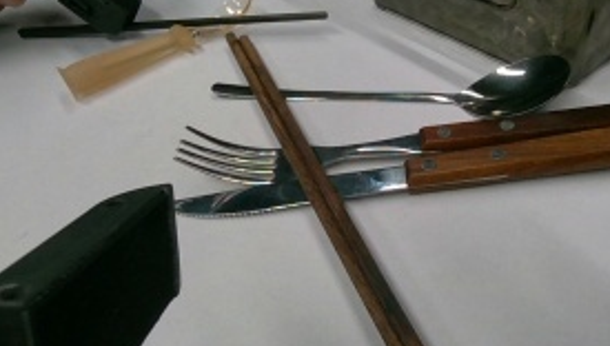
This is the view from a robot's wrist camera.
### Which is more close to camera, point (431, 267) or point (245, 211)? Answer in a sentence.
In the comparison between point (431, 267) and point (245, 211), the closer to the camera is point (431, 267).

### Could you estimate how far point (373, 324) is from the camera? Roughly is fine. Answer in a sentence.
Point (373, 324) appears at a camera distance of 16 cm.

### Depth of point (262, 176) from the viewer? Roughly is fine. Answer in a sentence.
Seen from the camera, point (262, 176) lies at a depth of 22 cm.

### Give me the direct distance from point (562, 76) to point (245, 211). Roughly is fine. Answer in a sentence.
The straight-line distance between point (562, 76) and point (245, 211) is 15 cm.

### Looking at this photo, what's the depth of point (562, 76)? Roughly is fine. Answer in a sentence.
The camera sees point (562, 76) at a depth of 19 cm.

